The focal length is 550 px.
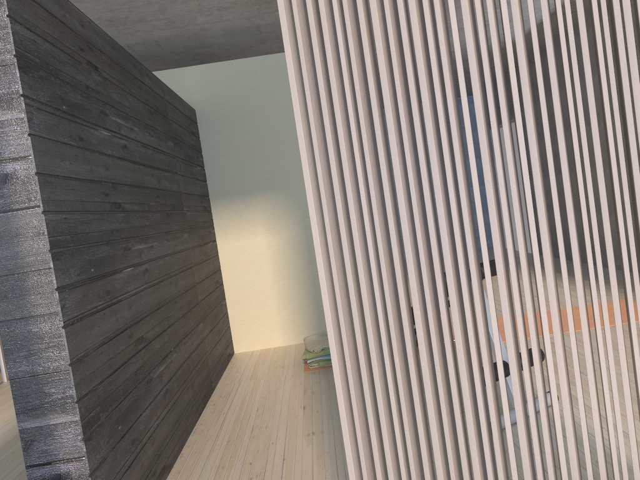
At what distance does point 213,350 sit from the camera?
159 inches

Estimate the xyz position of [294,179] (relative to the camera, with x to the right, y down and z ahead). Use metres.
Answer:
(-0.22, -0.52, 4.81)

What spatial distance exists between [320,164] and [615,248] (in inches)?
226

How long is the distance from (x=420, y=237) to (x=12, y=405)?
4.16 meters

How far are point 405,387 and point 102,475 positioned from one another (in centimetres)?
123

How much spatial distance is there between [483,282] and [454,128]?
558cm

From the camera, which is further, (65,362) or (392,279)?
(65,362)

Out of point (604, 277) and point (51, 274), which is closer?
point (51, 274)

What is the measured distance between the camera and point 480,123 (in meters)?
1.29

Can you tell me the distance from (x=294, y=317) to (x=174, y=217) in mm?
1763

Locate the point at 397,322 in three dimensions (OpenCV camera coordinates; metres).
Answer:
(0.19, 0.20, 1.33)

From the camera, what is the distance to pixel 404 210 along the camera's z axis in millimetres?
1294

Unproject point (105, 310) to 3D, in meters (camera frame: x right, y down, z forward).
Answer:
(-0.84, 0.28, 2.17)

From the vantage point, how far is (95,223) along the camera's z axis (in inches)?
86.8

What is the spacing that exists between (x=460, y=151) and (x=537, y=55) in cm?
28

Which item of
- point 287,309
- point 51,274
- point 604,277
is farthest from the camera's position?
point 604,277

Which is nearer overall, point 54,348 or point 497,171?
point 497,171

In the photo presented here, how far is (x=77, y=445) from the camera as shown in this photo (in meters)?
1.83

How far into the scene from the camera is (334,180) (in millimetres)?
1289

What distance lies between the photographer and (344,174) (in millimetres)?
1292

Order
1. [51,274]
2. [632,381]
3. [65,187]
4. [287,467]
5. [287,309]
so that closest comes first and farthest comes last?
[51,274], [65,187], [287,467], [632,381], [287,309]

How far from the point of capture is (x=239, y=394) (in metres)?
3.71

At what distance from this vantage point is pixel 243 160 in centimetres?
479
